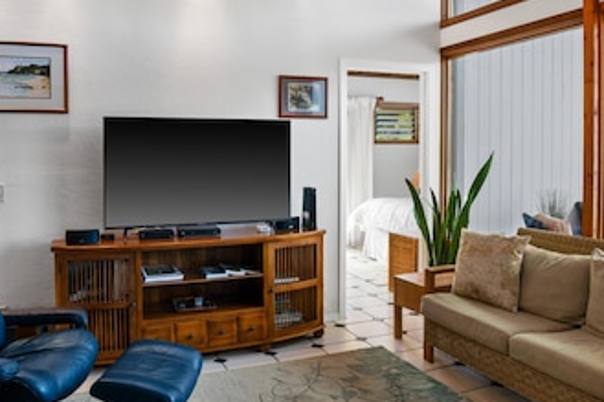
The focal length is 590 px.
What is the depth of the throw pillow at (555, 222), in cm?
477.0
